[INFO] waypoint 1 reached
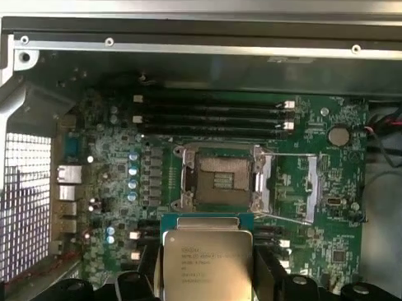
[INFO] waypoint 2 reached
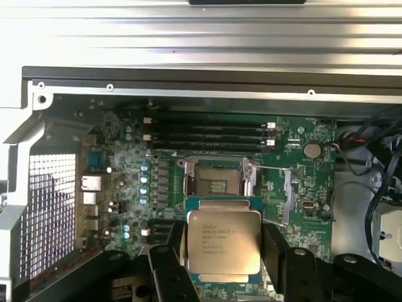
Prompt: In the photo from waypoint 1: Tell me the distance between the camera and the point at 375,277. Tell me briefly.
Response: It's about 34.1 centimetres away.

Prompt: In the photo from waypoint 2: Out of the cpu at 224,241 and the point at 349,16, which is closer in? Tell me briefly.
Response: The cpu at 224,241.

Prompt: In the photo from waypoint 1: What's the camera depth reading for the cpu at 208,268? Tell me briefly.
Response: Roughly 13.6 centimetres.

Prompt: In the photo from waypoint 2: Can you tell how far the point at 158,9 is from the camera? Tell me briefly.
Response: I'd say 35.6 centimetres.

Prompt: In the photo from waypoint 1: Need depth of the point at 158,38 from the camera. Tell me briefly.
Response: The depth is 18.6 centimetres.

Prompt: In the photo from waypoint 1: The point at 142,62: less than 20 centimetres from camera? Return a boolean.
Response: False

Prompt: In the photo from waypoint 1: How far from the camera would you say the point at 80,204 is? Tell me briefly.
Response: It's 32.6 centimetres away.

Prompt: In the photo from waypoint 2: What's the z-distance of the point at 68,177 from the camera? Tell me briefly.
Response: Approximately 29.3 centimetres.

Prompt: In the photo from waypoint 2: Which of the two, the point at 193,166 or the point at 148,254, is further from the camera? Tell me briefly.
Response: The point at 193,166 lies farther out.

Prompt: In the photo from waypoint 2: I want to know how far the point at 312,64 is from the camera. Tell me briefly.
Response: The camera is 34.1 centimetres from the point at 312,64.

